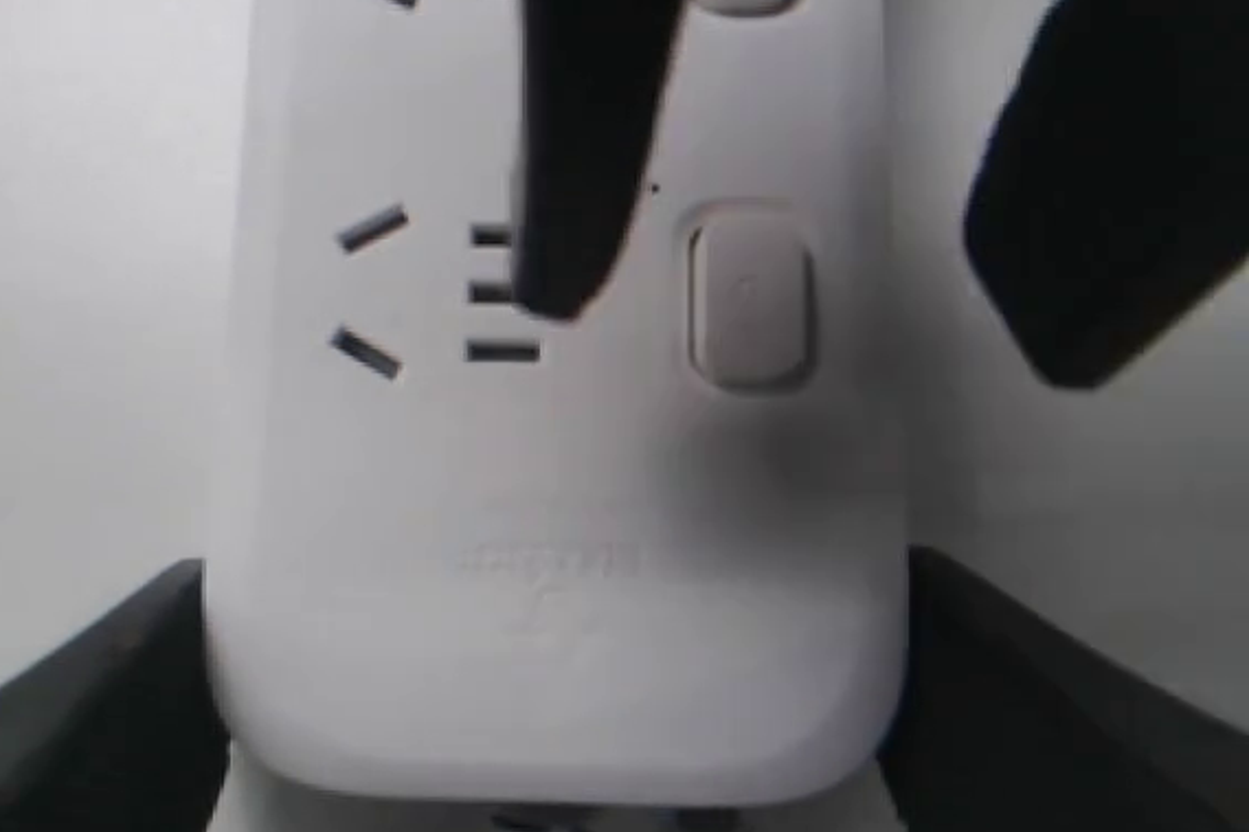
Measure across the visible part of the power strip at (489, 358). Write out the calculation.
Real size: about 6.6 cm
Edge pixels: (233, 358), (881, 358)
Size in pixels = 881 - 233 = 648 px
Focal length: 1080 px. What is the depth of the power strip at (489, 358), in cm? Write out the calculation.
Distance = focal length * real size / size in pixels = 1080 * 6.6 / 648 = 11.0 cm
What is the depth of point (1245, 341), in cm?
14.0
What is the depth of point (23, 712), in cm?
8.5
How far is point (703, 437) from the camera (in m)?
0.107
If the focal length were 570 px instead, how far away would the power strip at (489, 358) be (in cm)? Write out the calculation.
Distance = focal length * real size / size in pixels = 570 * 6.6 / 648 = 5.8 cm
